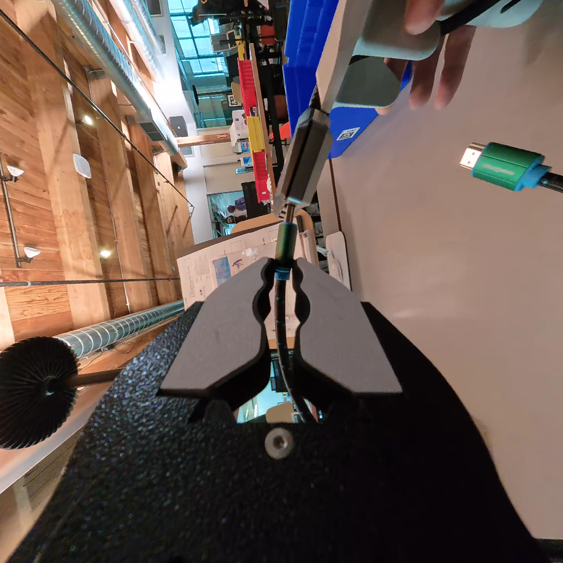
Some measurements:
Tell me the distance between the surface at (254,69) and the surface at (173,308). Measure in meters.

approximately 3.79 m

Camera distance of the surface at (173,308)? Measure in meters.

approximately 4.38 m

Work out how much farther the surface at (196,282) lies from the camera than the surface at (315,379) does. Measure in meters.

approximately 0.65 m

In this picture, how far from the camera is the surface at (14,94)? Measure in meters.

approximately 2.73 m

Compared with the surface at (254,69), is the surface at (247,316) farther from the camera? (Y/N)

N

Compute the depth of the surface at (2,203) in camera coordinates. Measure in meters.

approximately 2.42 m

